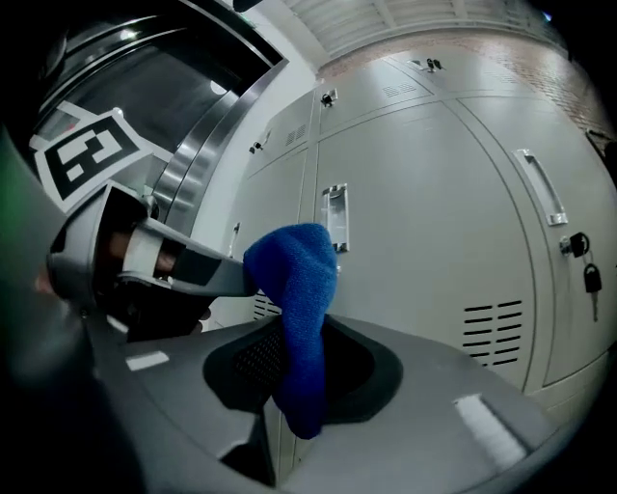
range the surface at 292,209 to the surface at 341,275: 15.0 centimetres
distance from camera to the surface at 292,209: 25.7 centimetres
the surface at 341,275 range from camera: 16.8 centimetres
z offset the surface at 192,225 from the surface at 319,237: 25.0 centimetres
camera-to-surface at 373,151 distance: 19.0 centimetres
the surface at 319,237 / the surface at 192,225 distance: 42.4 centimetres
